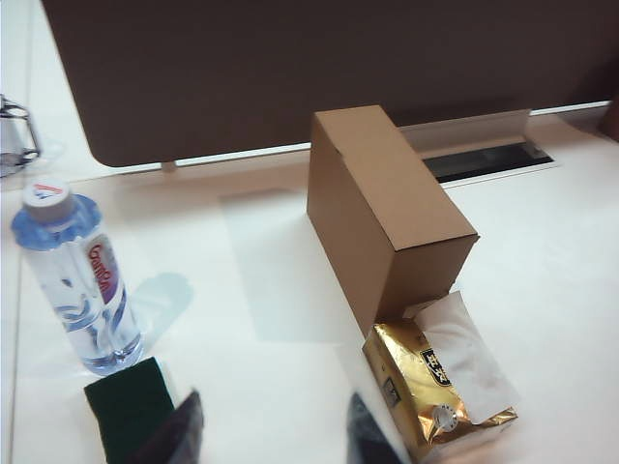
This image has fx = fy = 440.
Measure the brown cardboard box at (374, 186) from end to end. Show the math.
Physical size ≈ 25.4 cm
Endpoints: (338, 110), (427, 300)
Apparent size = √((427 − 338)² + (300 − 110)²) = 210 px
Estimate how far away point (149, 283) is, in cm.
55.3
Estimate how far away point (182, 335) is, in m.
0.51
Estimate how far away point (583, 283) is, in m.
0.63
